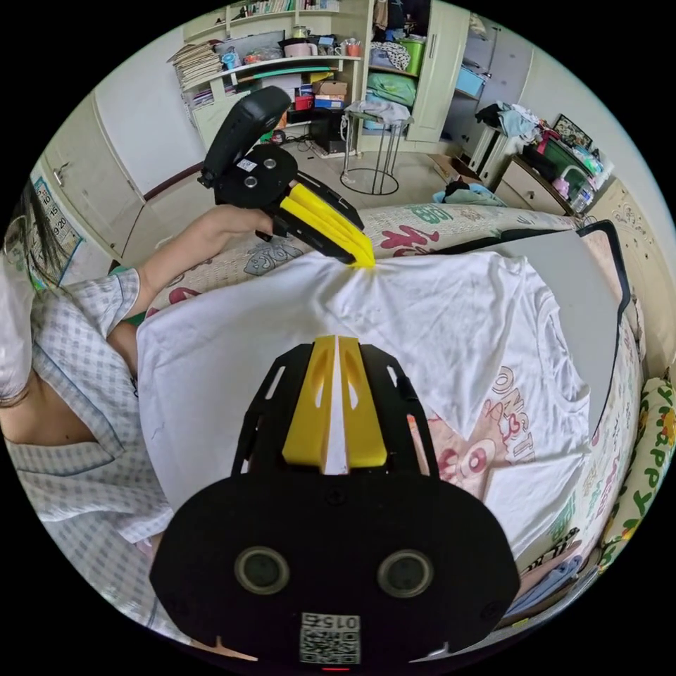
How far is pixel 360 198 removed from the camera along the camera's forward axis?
109.7 centimetres

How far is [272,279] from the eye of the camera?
228mm

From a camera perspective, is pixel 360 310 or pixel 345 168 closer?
pixel 360 310

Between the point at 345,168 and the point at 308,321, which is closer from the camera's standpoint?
the point at 308,321

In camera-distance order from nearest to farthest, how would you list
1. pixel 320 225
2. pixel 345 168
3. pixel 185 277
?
pixel 320 225 < pixel 185 277 < pixel 345 168

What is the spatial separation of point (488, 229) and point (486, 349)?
0.329 m

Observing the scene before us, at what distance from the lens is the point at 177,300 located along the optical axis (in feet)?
0.773

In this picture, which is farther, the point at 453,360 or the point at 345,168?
the point at 345,168

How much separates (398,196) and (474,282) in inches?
51.29

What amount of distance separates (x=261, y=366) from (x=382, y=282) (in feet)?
0.545

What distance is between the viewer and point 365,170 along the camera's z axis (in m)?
1.225

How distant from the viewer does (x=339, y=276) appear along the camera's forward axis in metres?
0.237

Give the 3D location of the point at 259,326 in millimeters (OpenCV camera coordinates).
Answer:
(-90, -20, 209)

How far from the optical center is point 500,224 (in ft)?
1.160

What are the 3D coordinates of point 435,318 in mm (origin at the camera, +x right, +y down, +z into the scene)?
(116, -32, 225)

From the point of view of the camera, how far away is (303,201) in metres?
0.154

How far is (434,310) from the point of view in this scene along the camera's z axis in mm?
228

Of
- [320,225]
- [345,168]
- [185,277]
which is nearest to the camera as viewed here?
[320,225]

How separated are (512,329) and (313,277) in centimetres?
29.4

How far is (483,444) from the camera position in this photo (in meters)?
0.182

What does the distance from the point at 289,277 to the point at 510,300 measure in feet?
1.077

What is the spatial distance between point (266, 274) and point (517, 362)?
1.193 feet

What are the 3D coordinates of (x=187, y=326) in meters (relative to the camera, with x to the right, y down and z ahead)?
(-0.189, -0.022, 0.204)
